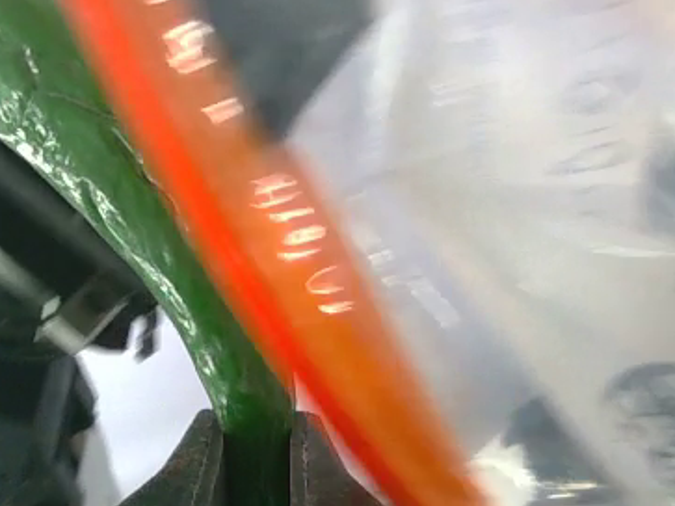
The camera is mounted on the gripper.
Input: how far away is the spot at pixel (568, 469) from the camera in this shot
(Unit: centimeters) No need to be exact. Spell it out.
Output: thirty-three centimetres
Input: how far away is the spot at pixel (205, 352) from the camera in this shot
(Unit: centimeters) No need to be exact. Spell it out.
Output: twelve centimetres
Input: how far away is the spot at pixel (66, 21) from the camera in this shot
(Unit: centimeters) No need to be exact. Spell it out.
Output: twelve centimetres
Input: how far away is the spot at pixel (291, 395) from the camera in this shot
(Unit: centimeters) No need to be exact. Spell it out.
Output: thirteen centimetres
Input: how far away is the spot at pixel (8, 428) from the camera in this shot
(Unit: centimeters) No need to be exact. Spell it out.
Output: twenty-five centimetres
